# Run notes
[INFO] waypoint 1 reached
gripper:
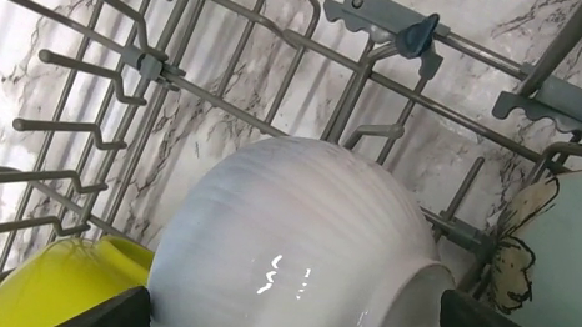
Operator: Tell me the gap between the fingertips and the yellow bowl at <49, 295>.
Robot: About 0.102 m
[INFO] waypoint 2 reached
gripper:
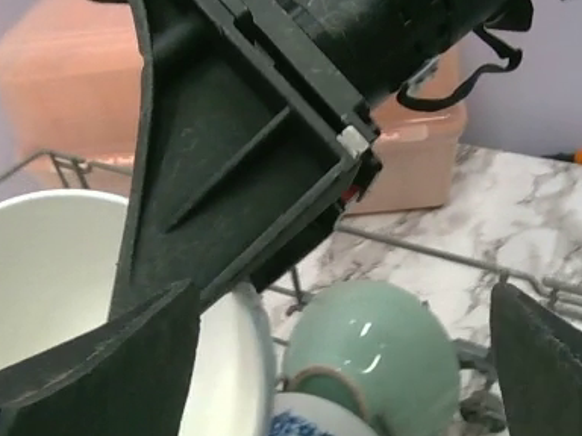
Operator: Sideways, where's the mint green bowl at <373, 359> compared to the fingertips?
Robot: Right 0.009 m
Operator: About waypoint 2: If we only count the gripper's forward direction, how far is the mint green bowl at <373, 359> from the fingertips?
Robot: About 0.075 m
